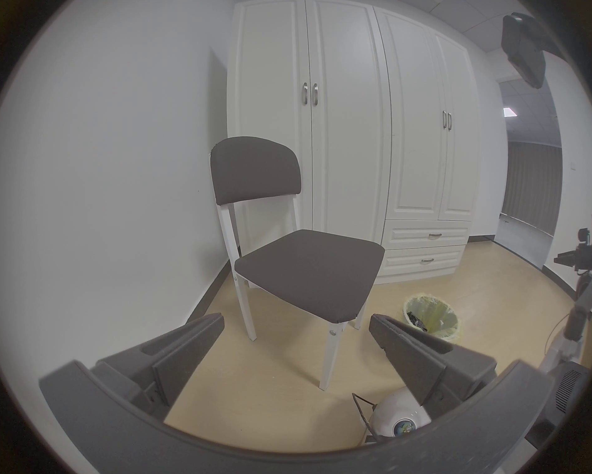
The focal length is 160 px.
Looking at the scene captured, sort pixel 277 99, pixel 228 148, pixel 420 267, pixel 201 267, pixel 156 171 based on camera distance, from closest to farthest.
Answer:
pixel 228 148 < pixel 156 171 < pixel 277 99 < pixel 201 267 < pixel 420 267

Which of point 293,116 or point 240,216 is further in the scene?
point 240,216

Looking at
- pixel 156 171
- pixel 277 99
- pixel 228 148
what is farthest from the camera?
pixel 277 99

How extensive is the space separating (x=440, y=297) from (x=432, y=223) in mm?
482

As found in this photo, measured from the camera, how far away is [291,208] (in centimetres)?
70.9

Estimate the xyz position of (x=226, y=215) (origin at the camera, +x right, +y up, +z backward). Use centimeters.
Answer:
(-20.1, 6.2, -44.0)

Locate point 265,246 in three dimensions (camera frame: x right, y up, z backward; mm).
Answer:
(-104, -34, -551)

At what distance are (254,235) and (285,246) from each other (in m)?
0.353

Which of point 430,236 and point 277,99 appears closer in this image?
point 277,99

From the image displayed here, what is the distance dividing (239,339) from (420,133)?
4.503 ft

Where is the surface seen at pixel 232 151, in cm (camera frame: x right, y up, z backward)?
(-18.2, 24.5, -41.1)

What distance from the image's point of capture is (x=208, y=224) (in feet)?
2.921

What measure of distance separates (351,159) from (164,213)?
851 millimetres

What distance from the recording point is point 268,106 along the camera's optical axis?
1.980ft

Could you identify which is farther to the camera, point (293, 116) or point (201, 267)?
point (201, 267)

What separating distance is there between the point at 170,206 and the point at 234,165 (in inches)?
15.42

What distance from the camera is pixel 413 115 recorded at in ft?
1.927

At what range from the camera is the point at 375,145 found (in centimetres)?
66.4

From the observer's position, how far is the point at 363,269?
0.400 meters

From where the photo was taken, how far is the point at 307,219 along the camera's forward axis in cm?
81.0

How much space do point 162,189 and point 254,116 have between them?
1.664 ft

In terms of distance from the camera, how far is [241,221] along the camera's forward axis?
813 millimetres

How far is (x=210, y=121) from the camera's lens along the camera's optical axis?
2.619 ft
